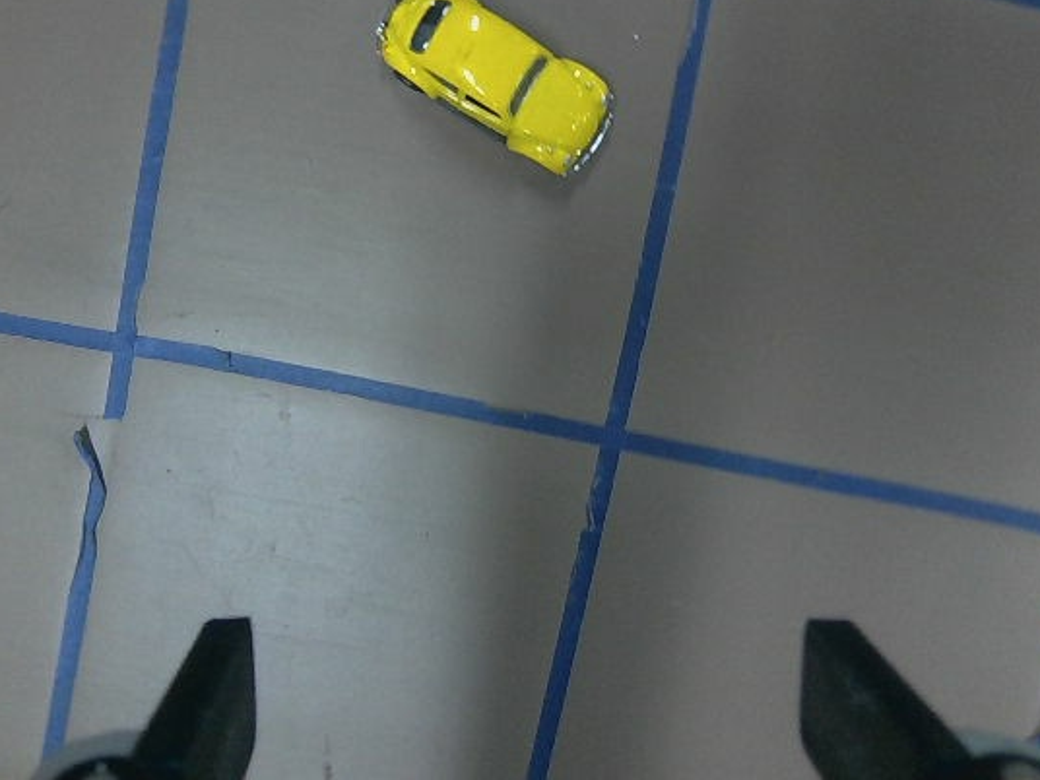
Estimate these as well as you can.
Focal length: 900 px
Does a 3 centimetres opening suffice to grasp the yellow beetle car across its width? Yes or no?
no

Please estimate the real-world length of the yellow beetle car, taking its longest visible dimension. No need to be exact. Don't use digits.
eleven centimetres

